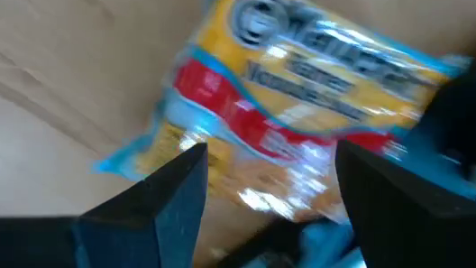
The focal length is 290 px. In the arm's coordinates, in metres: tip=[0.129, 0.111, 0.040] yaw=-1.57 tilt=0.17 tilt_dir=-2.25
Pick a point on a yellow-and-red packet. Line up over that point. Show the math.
Yellow-and-red packet: pixel (303, 124)
Going straight down, the gripper lands at: (261, 127)
Offset right in the image ≈ 0.019 m
Offset up in the image ≈ 0.000 m
Image right, in the arm's axes = (cos(yaw), sin(yaw)) = (cos(-1.57), sin(-1.57)) = (0.001, -1.000)
Image up, in the arm's axes = (-sin(yaw), cos(yaw)) = (1.000, 0.001)
Move = offset right × image right + offset up × image up = 0.019 × (0.001, -1.000) + 0.000 × (1.000, 0.001) = (0.000, -0.019) m
Target = tip + move = (0.129, 0.111) + (0.000, -0.019) = (0.129, 0.092) m
Distance to move = √(0.000² + (-0.019)²) = 0.019 m
Lined up before moving (within 0.02 m)? 0.019 < 0.02, so yes
